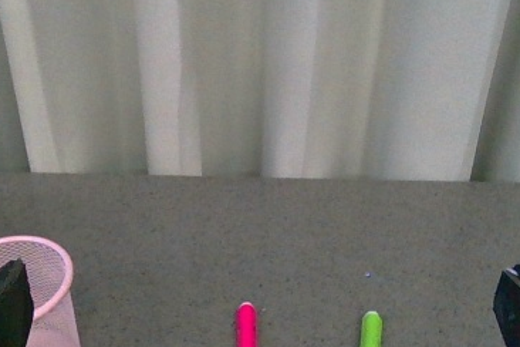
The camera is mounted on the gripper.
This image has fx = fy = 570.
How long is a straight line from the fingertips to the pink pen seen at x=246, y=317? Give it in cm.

37.4 centimeters

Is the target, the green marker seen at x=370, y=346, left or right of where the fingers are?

right

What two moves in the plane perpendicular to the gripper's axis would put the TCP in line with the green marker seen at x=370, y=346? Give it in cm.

right by 11.4 centimeters; down by 27.0 centimeters

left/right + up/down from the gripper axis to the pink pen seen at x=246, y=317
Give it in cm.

right by 2.2 centimeters; down by 27.4 centimeters

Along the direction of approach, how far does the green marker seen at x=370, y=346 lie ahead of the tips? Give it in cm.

22.1 centimeters

